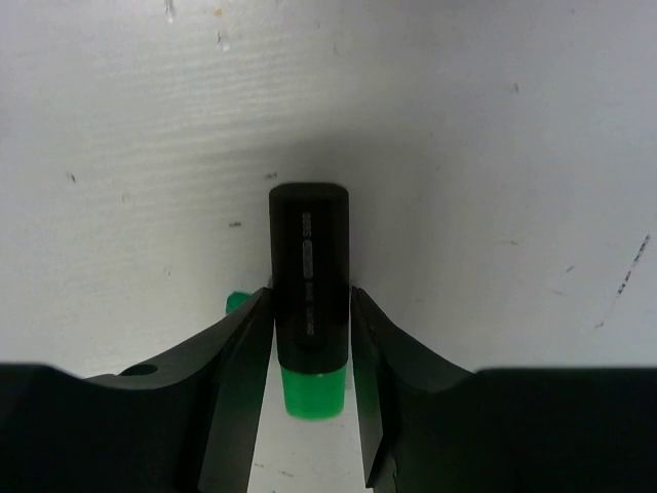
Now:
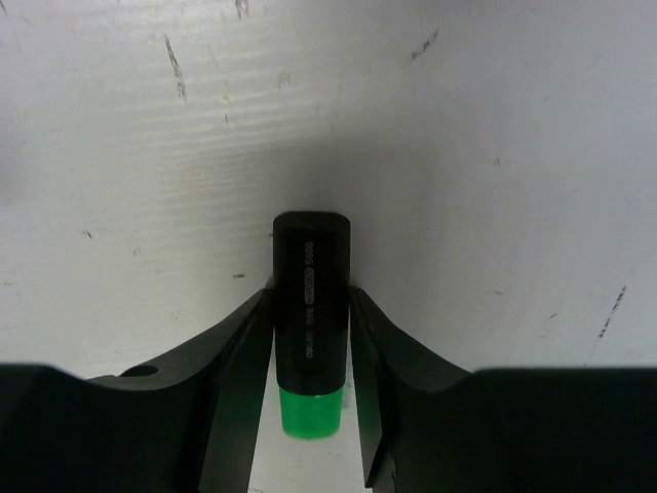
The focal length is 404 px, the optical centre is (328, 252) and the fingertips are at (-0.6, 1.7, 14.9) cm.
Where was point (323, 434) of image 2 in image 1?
[326, 415]
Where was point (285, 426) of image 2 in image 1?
[288, 406]
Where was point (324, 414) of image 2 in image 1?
[327, 393]
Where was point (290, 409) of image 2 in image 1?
[292, 389]
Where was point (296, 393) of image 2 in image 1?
[298, 373]
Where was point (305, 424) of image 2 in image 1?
[308, 404]
